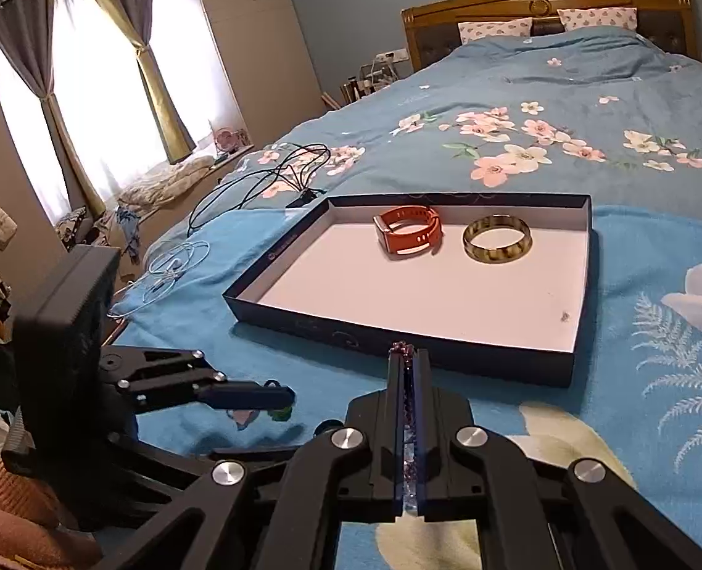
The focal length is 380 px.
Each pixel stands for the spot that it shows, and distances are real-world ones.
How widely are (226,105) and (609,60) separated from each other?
237.9 centimetres

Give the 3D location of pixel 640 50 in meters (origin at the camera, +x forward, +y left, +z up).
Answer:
(1.064, -1.238, 1.052)

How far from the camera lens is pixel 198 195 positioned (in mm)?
2229

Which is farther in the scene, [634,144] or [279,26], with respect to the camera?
[279,26]

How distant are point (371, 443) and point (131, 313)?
1.558 ft

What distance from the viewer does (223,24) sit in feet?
6.722

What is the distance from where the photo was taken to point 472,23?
1.706 meters

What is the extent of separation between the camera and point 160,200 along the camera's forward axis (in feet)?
6.685

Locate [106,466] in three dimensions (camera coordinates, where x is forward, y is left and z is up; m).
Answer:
(0.131, 0.114, -0.081)

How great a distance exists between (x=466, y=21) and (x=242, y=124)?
5.362ft

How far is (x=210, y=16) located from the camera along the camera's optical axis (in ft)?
6.421

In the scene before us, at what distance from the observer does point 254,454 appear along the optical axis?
180 mm

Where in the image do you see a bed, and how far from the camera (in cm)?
(617, 140), 61.5 cm

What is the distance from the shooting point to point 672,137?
1.830ft

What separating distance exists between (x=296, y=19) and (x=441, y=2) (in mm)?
1268

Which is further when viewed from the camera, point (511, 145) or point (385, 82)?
point (385, 82)

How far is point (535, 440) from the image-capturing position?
0.566 feet

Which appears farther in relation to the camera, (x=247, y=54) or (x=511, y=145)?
(x=247, y=54)
